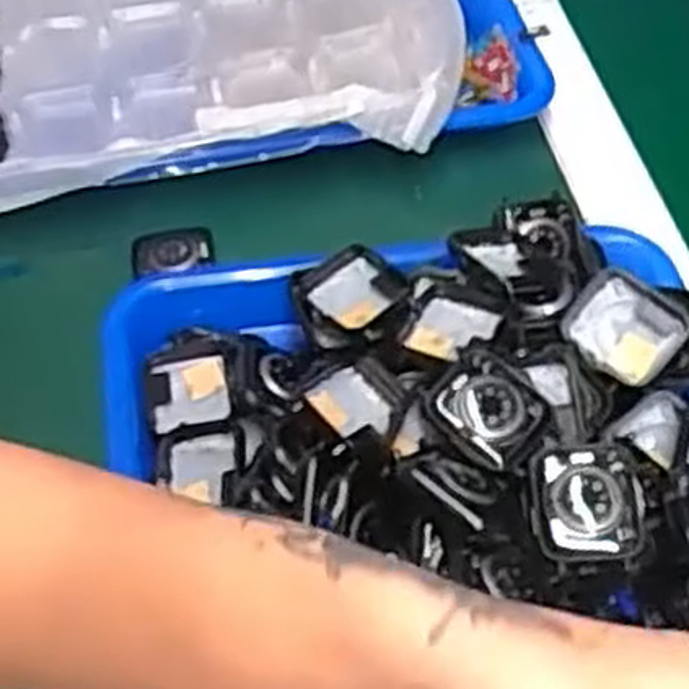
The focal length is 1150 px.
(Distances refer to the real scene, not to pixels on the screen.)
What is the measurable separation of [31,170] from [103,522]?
0.24 m

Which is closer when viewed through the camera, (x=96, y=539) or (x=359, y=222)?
(x=96, y=539)

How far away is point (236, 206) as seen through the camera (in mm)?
554

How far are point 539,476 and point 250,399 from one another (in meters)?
0.12

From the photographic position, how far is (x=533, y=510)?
0.41 metres

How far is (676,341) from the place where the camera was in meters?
0.45

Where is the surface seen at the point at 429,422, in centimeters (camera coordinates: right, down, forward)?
(3.1, 2.8, 42.4)

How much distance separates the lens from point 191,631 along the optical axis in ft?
1.02

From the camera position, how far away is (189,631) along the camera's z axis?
1.022 feet

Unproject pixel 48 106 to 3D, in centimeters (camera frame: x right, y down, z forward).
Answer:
(-14.6, -11.7, 55.9)

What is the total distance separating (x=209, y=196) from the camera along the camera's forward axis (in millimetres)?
550

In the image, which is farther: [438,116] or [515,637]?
[438,116]

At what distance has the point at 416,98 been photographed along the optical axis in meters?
0.54

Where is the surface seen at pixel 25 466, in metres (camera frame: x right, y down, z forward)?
(-0.098, 0.037, 0.350)

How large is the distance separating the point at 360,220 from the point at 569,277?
0.394 feet

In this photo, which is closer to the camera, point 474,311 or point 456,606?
point 456,606

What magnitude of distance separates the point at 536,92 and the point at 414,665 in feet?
1.23

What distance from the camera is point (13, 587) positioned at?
0.34 m

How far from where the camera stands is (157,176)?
54.0 centimetres

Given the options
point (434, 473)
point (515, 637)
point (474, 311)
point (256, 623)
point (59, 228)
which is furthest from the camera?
point (59, 228)

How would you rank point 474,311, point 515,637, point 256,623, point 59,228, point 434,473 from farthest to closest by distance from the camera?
point 59,228 > point 474,311 > point 434,473 > point 256,623 > point 515,637

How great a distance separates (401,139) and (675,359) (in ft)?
0.55

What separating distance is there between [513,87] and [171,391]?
0.802 feet
